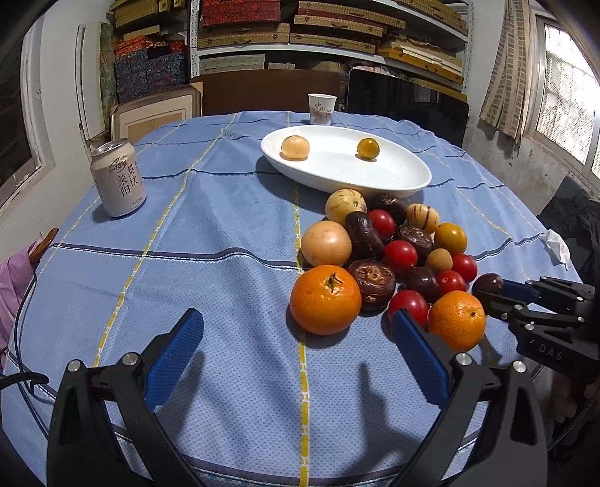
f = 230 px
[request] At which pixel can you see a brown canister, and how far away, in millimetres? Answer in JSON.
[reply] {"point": null, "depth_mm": null}
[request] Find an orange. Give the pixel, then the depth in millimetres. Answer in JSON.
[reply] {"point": [325, 299], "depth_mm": 129}
